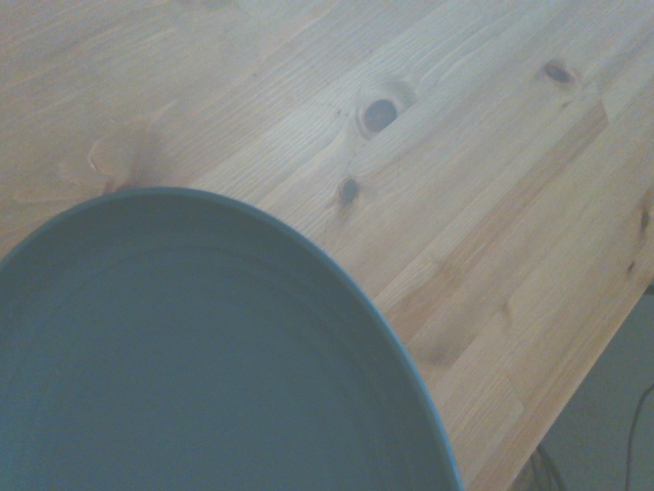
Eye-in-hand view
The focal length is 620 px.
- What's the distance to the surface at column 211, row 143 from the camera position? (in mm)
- around 362 mm
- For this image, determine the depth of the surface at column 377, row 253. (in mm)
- around 439 mm
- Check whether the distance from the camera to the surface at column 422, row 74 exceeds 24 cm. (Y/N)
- Y
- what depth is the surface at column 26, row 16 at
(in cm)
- around 30.3 cm
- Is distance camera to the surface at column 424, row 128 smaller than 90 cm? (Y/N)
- Y
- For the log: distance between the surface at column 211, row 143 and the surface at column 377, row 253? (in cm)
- around 14.5 cm
